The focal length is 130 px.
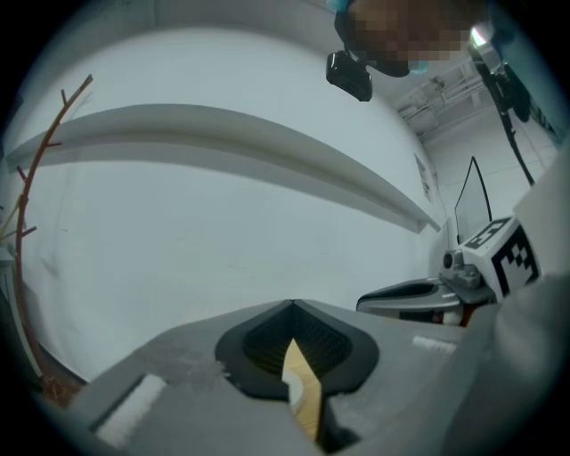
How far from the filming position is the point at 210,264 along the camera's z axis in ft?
1.35

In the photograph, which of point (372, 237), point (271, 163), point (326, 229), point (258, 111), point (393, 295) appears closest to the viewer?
point (393, 295)

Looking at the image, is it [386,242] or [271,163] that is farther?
[386,242]

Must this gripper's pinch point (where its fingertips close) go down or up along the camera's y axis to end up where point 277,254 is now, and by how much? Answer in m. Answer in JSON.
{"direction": "down", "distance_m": 0.044}

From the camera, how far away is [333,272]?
593mm

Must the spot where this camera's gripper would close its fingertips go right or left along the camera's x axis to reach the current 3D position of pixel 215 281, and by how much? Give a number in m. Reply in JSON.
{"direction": "left", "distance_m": 0.249}

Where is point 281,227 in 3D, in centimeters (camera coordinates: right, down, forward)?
(-1.8, -0.5, 52.4)

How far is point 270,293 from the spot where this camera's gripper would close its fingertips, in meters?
0.42

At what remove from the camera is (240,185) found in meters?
0.48

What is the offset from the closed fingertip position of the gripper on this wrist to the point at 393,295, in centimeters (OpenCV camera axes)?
(11.2, 2.2, 0.9)

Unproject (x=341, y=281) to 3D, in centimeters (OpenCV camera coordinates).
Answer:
(26.9, 26.1, 60.6)

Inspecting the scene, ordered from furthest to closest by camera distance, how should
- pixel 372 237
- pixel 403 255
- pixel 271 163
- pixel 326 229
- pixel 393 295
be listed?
pixel 403 255 → pixel 372 237 → pixel 326 229 → pixel 271 163 → pixel 393 295

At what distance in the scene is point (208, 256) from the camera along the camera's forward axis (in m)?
0.41

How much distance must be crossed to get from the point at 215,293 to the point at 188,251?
169 mm

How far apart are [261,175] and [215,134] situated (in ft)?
0.84

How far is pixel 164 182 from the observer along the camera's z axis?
374mm

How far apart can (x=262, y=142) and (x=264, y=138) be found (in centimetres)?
2.5

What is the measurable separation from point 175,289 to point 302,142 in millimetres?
705

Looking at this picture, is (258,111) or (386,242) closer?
(258,111)

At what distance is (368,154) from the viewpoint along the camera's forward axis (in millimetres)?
575

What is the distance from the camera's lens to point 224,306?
40.9 centimetres

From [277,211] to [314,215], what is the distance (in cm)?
17.4

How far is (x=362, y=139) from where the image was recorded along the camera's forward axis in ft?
1.92

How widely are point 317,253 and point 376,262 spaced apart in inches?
17.92

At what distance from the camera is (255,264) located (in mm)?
469

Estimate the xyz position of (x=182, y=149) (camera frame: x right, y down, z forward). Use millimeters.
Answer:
(-412, -315, 405)

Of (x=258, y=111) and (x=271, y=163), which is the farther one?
(x=271, y=163)
